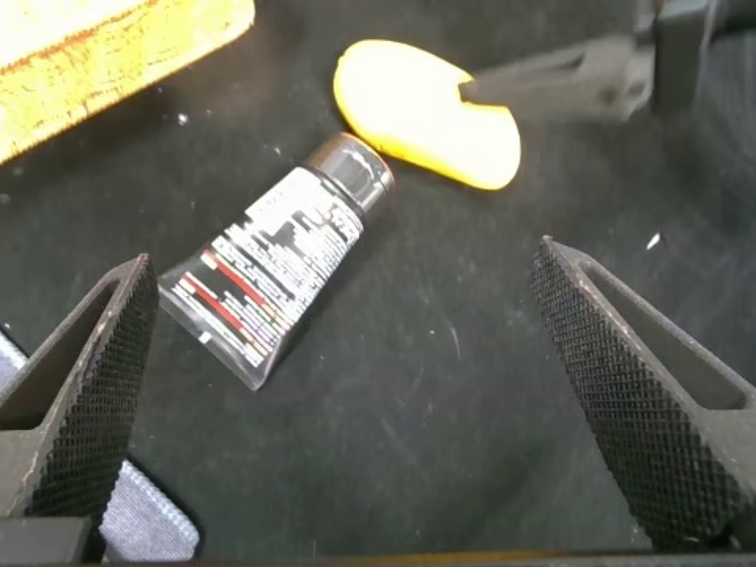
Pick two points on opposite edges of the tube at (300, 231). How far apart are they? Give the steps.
Real size ≈ 13.2 cm
Edges: (200, 342), (374, 151)
Size in the image = √((374 - 200)² + (342 - 151)²) = 258 px
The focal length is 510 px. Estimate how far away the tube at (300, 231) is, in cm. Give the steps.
Distance = focal length × real size / size in the image = 510 × 13.2 / 258 = 26.1 cm
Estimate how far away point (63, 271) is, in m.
0.25
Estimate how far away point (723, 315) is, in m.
0.34
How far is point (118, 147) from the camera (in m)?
0.28
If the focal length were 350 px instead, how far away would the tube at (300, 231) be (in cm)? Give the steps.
Distance = focal length × real size / size in the image = 350 × 13.2 / 258 = 17.9 cm
